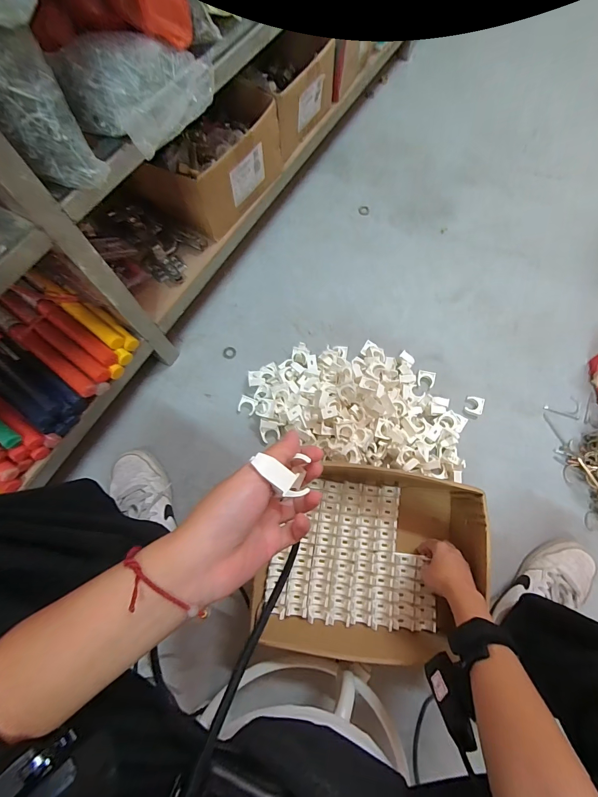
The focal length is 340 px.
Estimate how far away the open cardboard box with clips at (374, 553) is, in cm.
51.2
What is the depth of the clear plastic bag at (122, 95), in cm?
37.7
